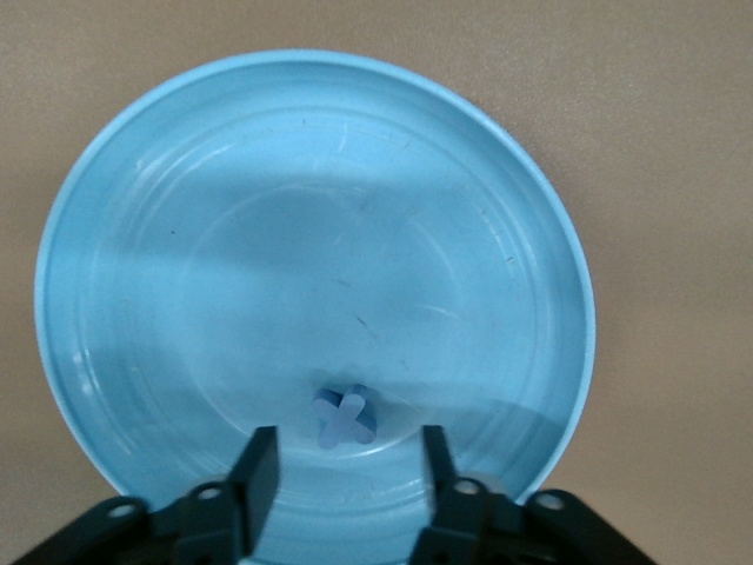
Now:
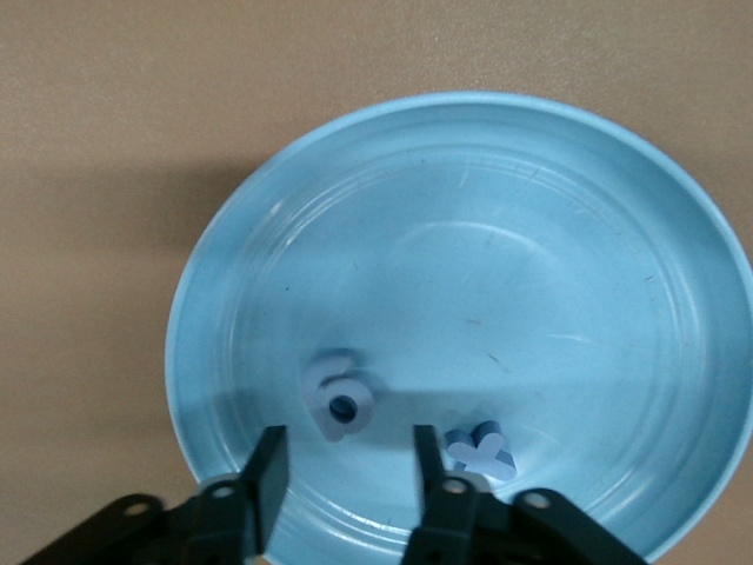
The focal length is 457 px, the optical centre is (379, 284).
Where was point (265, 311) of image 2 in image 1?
[149, 251]
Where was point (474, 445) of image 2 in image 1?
[337, 404]
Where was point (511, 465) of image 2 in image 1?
[371, 429]
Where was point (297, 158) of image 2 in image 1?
[172, 99]
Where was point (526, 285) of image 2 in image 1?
[397, 254]
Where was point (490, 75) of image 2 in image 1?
[374, 48]
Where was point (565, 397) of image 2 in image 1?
[429, 368]
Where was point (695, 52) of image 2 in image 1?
[563, 50]
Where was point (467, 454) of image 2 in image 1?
[328, 413]
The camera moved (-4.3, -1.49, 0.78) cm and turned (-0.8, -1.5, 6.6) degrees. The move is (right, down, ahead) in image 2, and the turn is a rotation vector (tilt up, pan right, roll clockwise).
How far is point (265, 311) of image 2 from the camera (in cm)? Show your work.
Match in image 1: (149, 251)
Lens distortion: small
With the camera's turn undone = (149, 251) rotated by (0.8, 1.5, -6.6) degrees = (161, 271)
Disparity in x = 161 - 265 = -104 px
Pixels from centre = 161 - 379 = -218 px
Depth = (focal length · move right - pixels from centre · move ahead) / disparity = (457 · (-4.3) - (-218) · 0.78) / (-104) = (-1965.1 - (-170.04)) / (-104) = -1795.06 / (-104) = 17.3 cm
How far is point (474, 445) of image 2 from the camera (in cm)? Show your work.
Match in image 1: (337, 404)
Lens distortion: small
With the camera's turn undone = (337, 404) rotated by (0.8, 1.5, -6.6) degrees = (363, 400)
Disparity in x = 363 - 474 = -111 px
Pixels from centre = 363 - 379 = -16 px
Depth = (focal length · move right - pixels from centre · move ahead) / disparity = (457 · (-4.3) - (-16) · 0.78) / (-111) = (-1965.1 - (-12.48)) / (-111) = -1952.62 / (-111) = 17.6 cm
